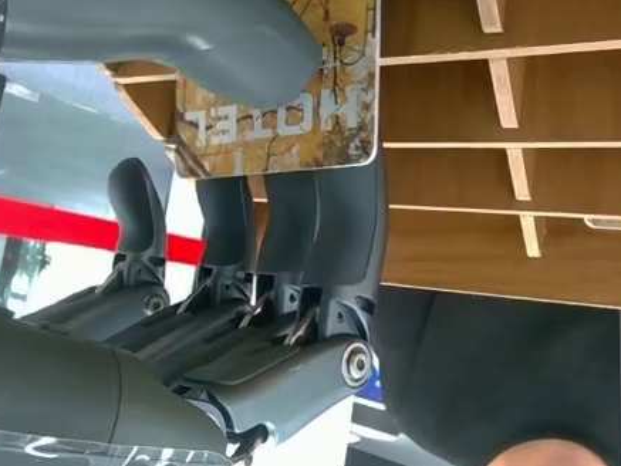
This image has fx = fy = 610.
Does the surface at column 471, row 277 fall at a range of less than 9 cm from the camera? No.
